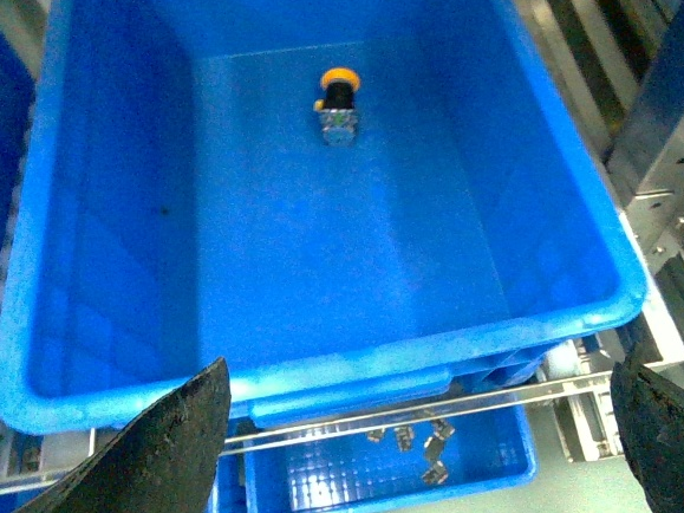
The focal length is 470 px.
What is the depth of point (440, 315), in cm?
41.6
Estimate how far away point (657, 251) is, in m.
0.466
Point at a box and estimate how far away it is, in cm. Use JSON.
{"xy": [356, 371], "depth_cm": 23.0}
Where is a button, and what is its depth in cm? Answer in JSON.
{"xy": [337, 102], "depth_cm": 48.2}
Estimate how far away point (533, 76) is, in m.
0.335
